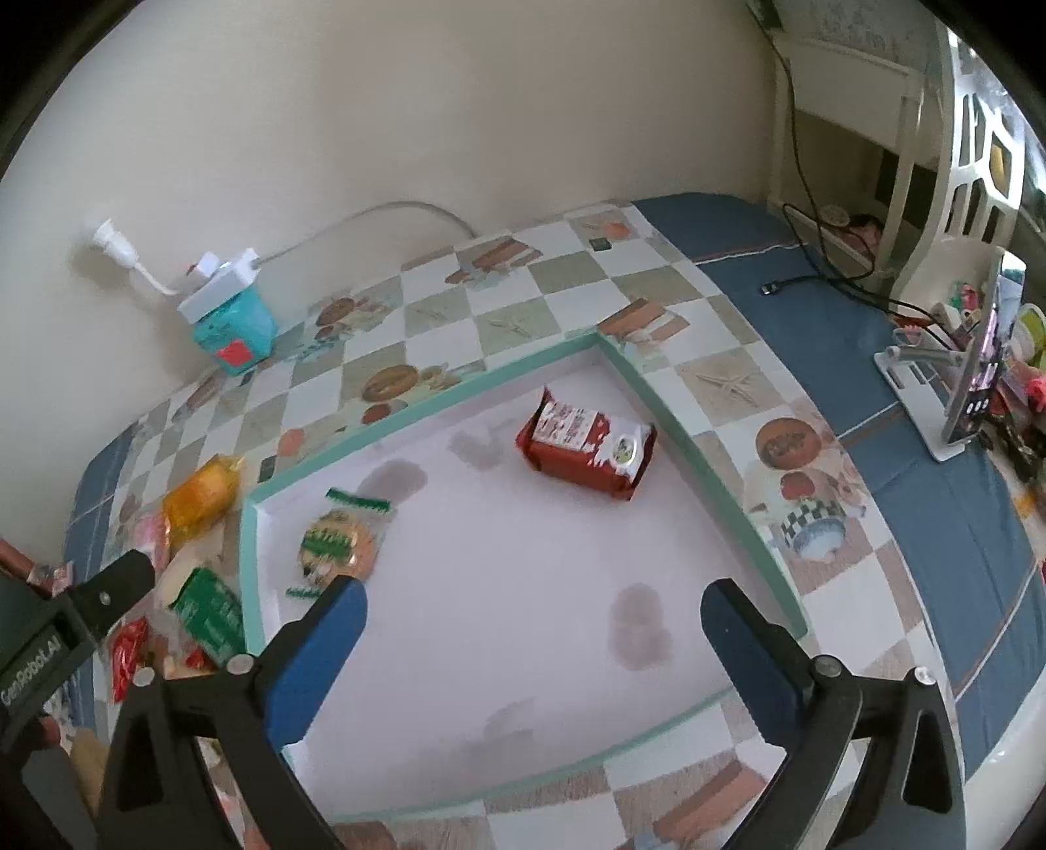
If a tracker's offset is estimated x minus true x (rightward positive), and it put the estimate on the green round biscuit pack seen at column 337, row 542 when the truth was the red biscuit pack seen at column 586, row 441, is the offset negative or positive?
Negative.
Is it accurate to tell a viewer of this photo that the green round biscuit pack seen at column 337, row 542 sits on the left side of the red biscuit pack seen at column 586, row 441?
Yes.
